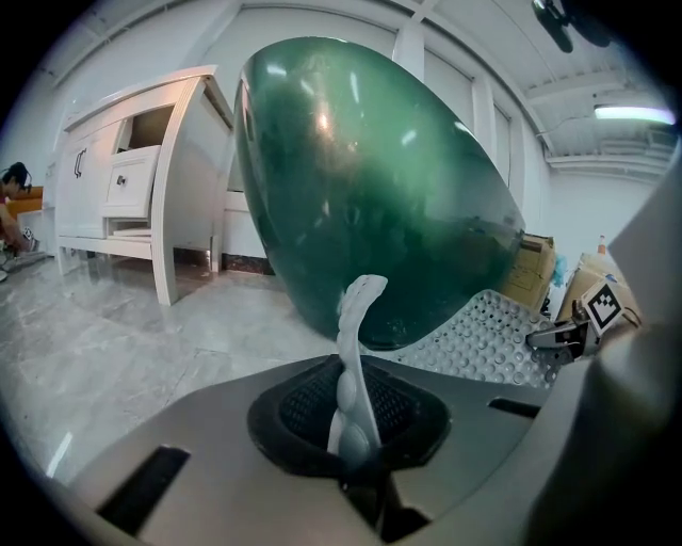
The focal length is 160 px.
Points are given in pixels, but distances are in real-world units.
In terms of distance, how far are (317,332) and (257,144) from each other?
474 mm

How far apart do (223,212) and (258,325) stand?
0.670 m

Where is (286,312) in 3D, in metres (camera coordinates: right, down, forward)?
(-0.190, 0.134, 0.536)

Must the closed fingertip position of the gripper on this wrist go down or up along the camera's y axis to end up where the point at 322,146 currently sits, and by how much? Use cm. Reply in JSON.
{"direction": "up", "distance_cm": 23.8}

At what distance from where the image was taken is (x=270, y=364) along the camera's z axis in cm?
30.9

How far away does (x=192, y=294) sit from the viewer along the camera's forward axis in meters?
0.483

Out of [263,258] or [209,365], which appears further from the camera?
[263,258]

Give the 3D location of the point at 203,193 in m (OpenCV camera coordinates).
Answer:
(-0.582, -0.343, 0.515)

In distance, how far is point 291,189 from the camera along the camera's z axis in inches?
9.34

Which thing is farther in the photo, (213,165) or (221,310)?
(213,165)

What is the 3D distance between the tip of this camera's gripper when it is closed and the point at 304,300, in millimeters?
294

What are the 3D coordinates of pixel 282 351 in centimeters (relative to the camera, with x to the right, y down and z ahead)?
(-14.1, 18.9, 36.0)

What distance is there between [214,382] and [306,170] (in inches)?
16.07

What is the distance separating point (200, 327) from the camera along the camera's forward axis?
1.141 feet

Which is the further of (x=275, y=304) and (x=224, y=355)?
(x=275, y=304)

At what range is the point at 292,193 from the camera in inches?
9.46

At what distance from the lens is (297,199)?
0.801 feet

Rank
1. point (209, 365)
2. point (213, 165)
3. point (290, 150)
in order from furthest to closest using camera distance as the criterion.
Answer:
point (213, 165) > point (209, 365) > point (290, 150)

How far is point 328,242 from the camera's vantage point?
0.273 metres

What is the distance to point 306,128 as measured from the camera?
182mm

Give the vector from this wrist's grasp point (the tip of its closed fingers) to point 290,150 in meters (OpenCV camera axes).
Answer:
(-0.084, -0.241, 0.093)

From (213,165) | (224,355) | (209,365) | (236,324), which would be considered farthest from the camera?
(213,165)

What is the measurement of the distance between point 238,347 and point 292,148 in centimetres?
42.7

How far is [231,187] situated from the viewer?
0.769 meters

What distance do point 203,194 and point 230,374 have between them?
700mm

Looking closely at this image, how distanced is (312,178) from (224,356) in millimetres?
403
